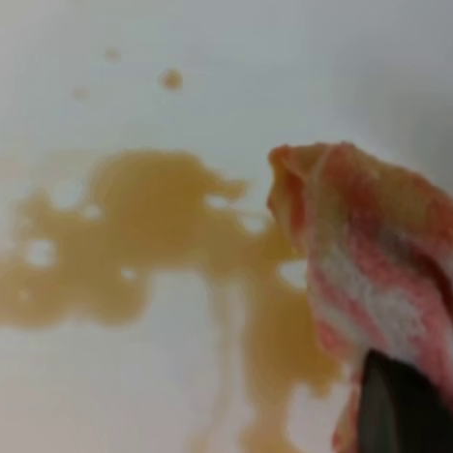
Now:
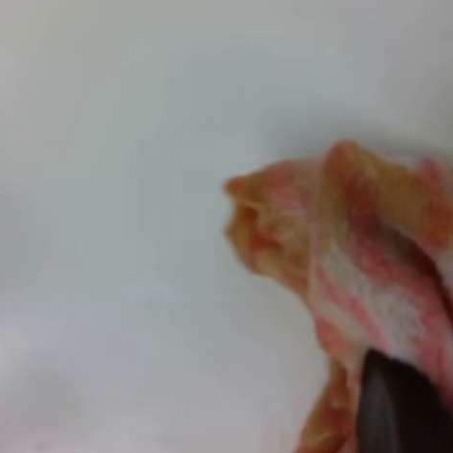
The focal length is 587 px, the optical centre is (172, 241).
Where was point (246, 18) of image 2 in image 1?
out of view
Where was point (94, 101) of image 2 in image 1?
out of view
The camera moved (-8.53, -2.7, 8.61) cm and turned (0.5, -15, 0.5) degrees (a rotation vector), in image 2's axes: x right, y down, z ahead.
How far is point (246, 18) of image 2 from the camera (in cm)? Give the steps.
Match in image 1: out of view, so can't triangulate
Depth by eye ≈ 18.6 cm
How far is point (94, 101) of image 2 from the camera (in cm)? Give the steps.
Match in image 1: out of view, so can't triangulate
Depth by eye ≈ 20.9 cm
